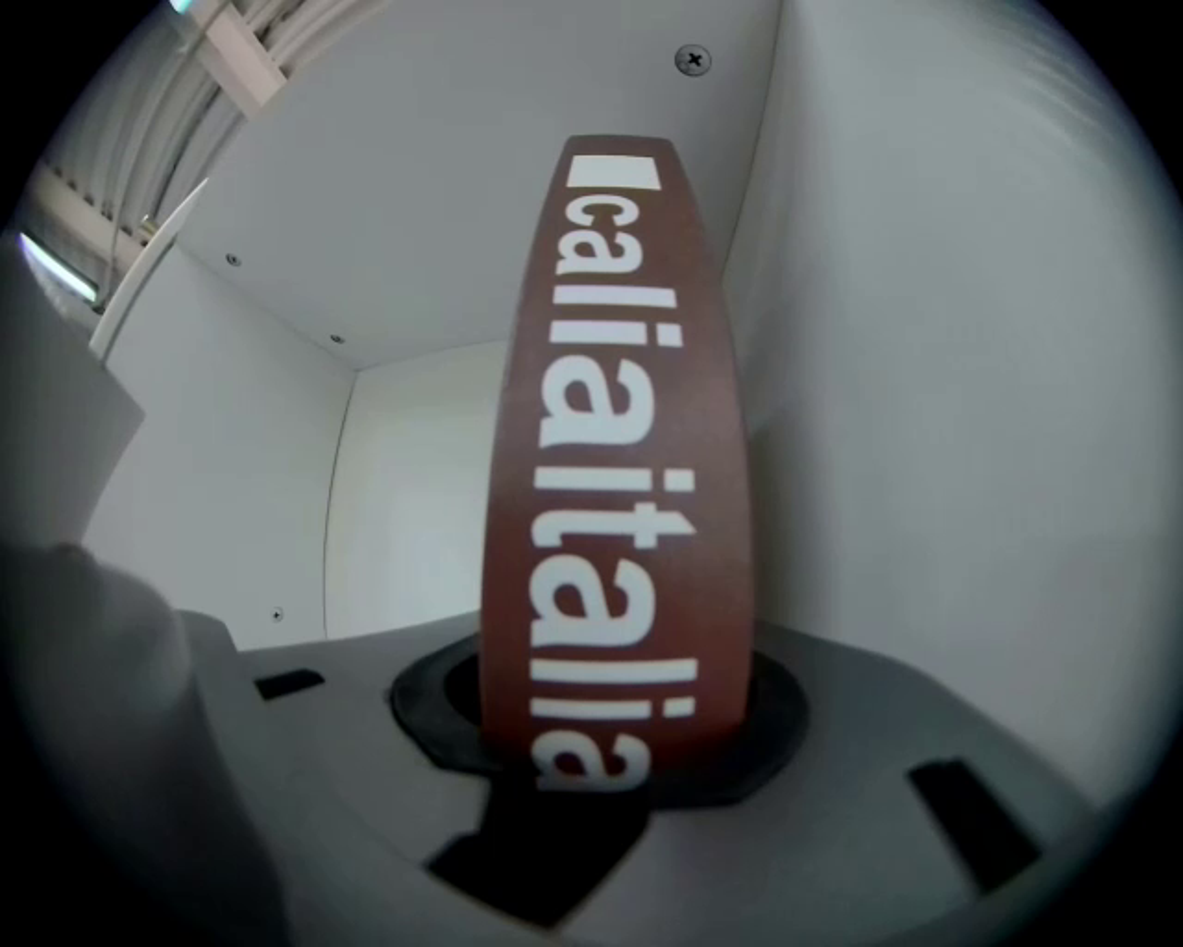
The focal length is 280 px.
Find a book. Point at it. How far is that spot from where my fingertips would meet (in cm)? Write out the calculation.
Where the fingertips would meet: pixel (580, 600), depth ≈ 10.7 cm
Book: pixel (620, 463), depth ≈ 5.6 cm
Forward = object depth − fingertip depth = 5.6 − 10.7 = -5.1 cm
Right of the fingertips ≈ 1.2 cm
Down from the fingertips ≈ -5.4 cm
Straight-line distance = √(forward² + right² + down²) = √((-5.1)² + 1.2² + (-5.4)²) = 7.5 cm
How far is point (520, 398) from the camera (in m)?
0.060
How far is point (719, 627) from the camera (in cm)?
4.9
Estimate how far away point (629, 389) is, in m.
0.060
